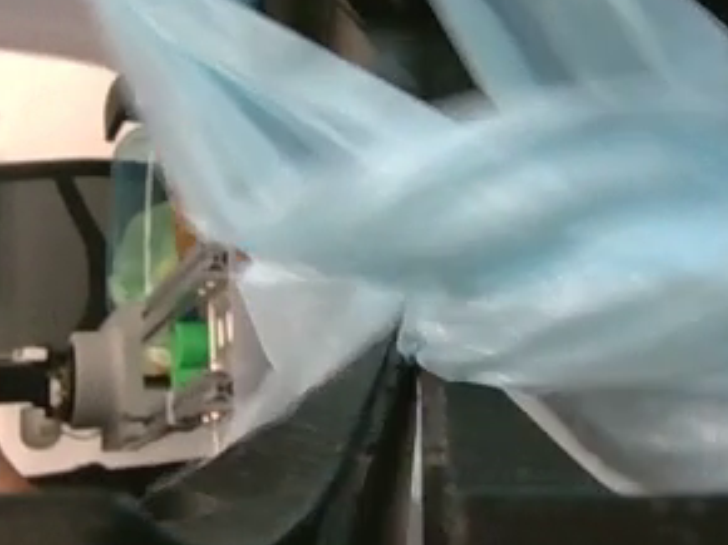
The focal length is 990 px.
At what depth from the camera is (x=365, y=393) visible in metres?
0.11

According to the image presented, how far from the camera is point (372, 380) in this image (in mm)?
110

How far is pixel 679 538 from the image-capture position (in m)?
0.03

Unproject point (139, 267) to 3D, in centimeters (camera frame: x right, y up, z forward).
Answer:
(-38.6, 1.2, 176.0)

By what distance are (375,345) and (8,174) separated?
2.09 m

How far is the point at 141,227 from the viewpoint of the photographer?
179.6 centimetres

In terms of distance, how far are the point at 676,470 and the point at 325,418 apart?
0.03m

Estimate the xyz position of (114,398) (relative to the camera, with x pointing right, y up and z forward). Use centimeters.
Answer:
(-27.2, -13.6, 112.8)

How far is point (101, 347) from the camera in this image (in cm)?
114.5

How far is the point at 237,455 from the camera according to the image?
88 mm

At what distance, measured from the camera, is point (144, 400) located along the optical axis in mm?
1118

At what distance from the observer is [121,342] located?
1.15 m

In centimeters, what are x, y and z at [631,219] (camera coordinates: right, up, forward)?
(2.4, 0.5, 8.6)

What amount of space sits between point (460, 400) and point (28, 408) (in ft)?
3.65

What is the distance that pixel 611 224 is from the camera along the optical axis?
0.285 feet
